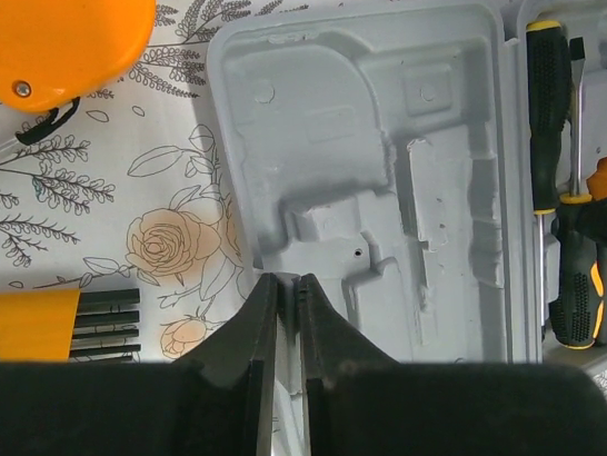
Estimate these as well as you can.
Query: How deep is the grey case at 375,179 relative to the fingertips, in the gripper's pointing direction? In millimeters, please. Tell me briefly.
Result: 55mm or so.
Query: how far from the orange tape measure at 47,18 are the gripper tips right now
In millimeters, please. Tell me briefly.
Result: My estimate: 106mm.
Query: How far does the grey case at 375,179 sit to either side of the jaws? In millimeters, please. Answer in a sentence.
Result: I'd say 37mm to the right.
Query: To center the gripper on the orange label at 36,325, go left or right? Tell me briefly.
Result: Hmm, left.
